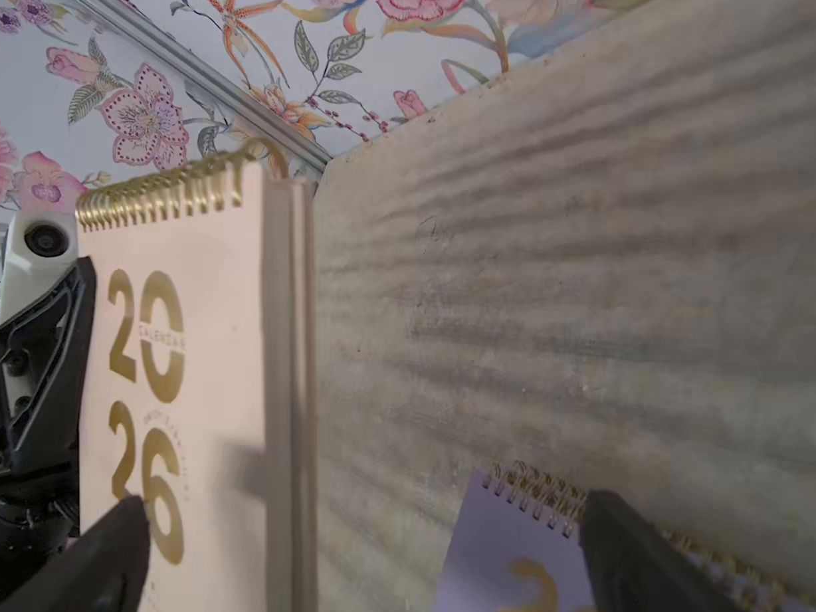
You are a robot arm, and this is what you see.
Operator: Gripper fixed: must the gold spiral at column 180, row 193 move left to align with it? Return a boolean.
Robot: false
Operator: Based on this camera view, which vertical direction (up or down) moves the gripper toward the gold spiral at column 180, row 193?
Robot: up
